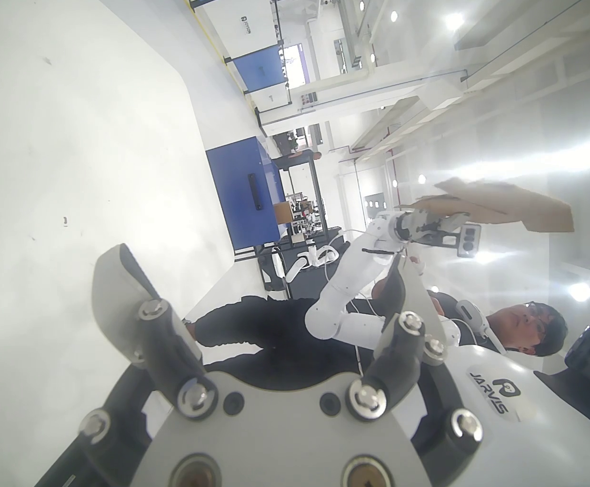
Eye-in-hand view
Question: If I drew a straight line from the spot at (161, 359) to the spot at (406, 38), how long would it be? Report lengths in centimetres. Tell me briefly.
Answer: The distance of the spot at (161, 359) from the spot at (406, 38) is about 691.1 cm.

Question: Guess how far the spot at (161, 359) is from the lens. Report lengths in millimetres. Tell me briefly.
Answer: The depth of the spot at (161, 359) is 62 mm.

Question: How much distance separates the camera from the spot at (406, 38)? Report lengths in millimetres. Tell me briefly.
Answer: The range from the camera to the spot at (406, 38) is 4742 mm.

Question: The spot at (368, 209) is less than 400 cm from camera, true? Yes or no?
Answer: no

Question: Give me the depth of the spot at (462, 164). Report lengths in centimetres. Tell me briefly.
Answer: The range from the camera to the spot at (462, 164) is 509.9 cm.

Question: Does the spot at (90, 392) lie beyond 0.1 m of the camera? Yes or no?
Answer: yes

